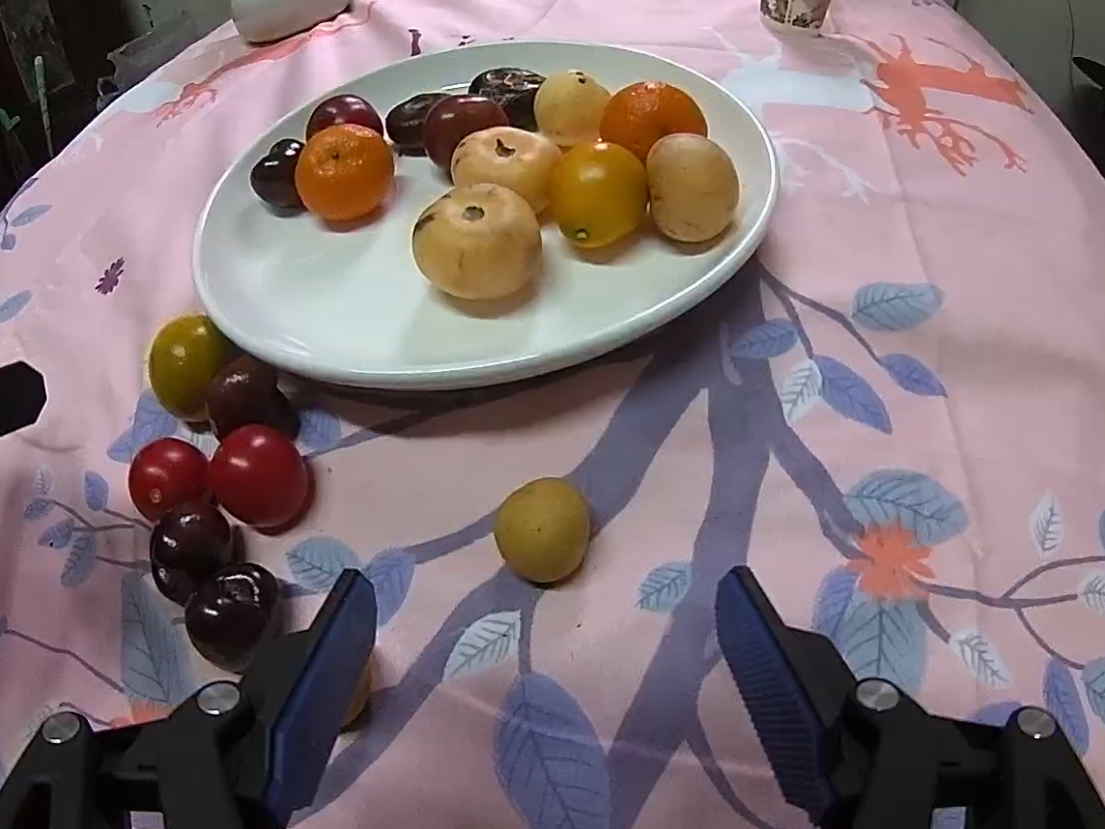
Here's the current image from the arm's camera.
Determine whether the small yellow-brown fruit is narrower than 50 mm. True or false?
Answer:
True.
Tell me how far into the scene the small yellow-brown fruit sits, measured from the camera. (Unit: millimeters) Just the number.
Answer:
148
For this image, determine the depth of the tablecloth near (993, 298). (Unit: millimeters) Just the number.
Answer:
195
